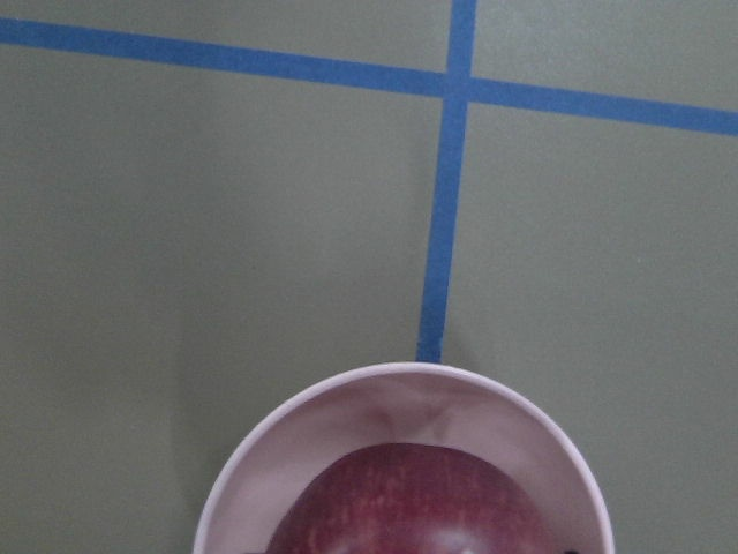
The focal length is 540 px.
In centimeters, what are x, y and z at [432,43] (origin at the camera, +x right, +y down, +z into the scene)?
(2.5, -9.4, 21.3)

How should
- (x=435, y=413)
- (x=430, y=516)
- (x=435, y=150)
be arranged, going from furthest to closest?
(x=435, y=150) > (x=435, y=413) > (x=430, y=516)

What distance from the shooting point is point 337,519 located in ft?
0.465

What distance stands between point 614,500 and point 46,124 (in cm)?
26.8

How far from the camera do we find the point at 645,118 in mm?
218

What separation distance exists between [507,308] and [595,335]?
1.49 inches

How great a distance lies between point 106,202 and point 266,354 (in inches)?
3.34

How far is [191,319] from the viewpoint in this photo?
0.681 feet

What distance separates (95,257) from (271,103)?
90 millimetres

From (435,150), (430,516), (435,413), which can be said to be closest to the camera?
(430,516)

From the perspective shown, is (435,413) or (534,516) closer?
(534,516)

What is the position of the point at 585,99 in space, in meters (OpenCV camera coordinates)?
(0.088, -0.073, 0.217)

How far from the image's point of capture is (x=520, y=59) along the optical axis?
215mm

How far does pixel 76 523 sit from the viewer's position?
0.203 metres

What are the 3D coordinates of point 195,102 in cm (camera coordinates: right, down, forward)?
(-6.7, -6.9, 20.7)

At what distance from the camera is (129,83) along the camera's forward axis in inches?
8.11

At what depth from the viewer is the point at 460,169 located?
214mm

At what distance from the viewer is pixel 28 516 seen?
20.2 centimetres

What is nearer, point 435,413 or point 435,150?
point 435,413

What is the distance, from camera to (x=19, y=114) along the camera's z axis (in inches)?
8.01

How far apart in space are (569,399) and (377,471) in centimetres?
10.1

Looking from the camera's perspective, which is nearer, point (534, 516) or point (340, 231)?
point (534, 516)

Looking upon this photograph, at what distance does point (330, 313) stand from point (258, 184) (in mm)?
58
